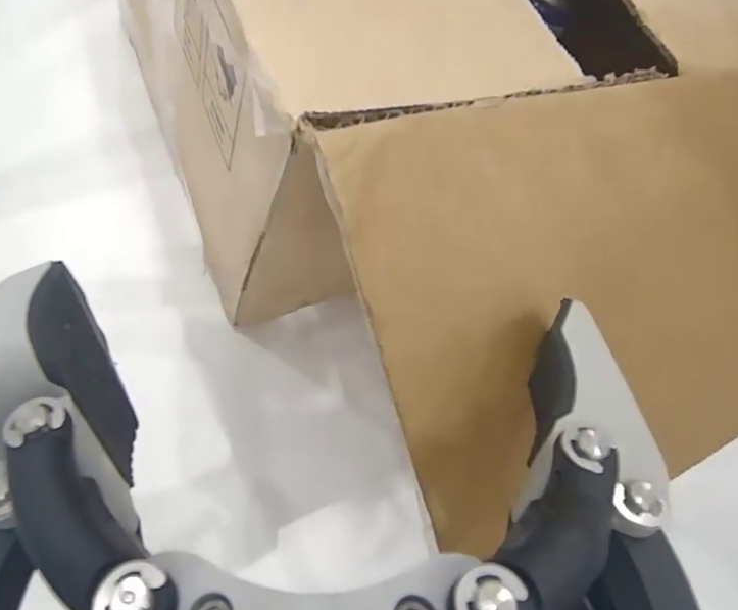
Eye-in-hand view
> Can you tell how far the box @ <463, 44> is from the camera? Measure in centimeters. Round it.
15 centimeters or so.
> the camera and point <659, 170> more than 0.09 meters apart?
Yes
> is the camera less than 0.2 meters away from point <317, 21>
Yes
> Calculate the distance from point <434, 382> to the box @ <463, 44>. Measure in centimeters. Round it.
Just about 10 centimeters.
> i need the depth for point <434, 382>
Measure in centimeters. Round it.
13 centimeters, roughly.
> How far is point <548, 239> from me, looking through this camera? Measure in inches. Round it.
Point <548, 239> sits about 6 inches away.
